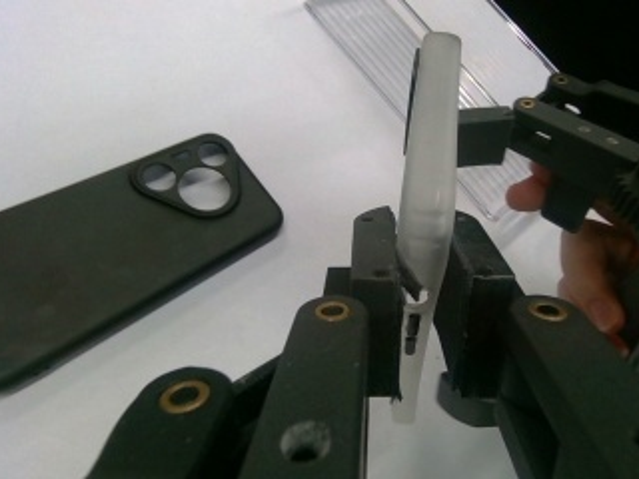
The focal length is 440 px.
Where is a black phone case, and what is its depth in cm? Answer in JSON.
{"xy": [74, 260], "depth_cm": 20.9}
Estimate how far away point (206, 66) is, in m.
0.30
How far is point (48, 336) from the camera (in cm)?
19.2
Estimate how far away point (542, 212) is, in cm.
18.6
